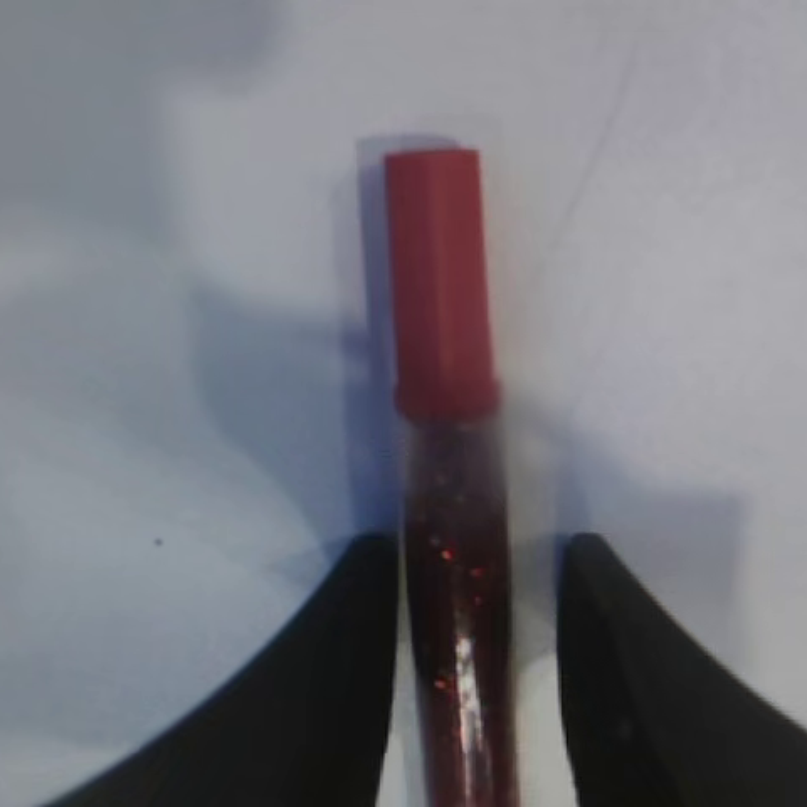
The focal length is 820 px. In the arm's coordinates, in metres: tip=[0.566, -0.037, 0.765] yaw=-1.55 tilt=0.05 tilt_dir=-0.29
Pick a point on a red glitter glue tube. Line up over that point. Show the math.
Red glitter glue tube: pixel (456, 550)
Spot straight below the gripper: (478, 593)
Gap right in the image ≈ -0.004 m
Gap up in the image ≈ 0.013 m
Image right, in the arm's axes = (cos(yaw), sin(yaw)) = (cos(-1.55), sin(-1.55)) = (0.021, -1.000)
Image up, in the arm's axes = (-sin(yaw), cos(yaw)) = (1.000, 0.021)
Move = gap right × image right + gap up × image up = -0.004 × (0.021, -1.000) + 0.013 × (1.000, 0.021) = (0.013, 0.004) m
Target = tip + move = (0.566, -0.037) + (0.013, 0.004) = (0.579, -0.033) m
Distance to move = √(0.013² + 0.004²) = 0.014 m
Lined up before moving (within 0.02 m)? 0.014 < 0.02, so yes
